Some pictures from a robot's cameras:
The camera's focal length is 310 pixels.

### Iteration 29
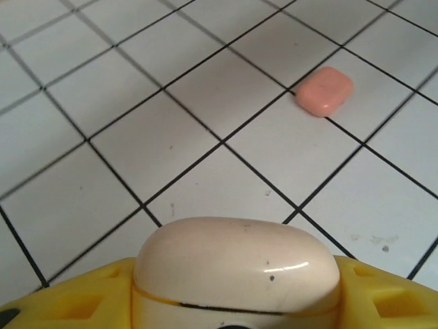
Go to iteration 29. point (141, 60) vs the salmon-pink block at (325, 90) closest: salmon-pink block at (325, 90)
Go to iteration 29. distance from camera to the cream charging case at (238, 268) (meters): 0.07

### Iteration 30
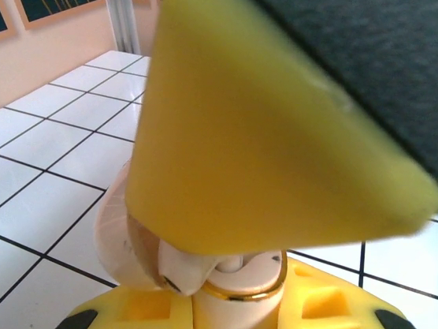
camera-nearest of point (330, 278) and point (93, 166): point (330, 278)
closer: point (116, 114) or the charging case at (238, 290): charging case at (238, 290)
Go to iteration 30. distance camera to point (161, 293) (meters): 0.07
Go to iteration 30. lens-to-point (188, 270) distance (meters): 0.05
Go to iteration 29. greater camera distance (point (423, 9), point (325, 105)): point (423, 9)
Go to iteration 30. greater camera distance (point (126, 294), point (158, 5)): point (158, 5)
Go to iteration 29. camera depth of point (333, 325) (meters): 0.07
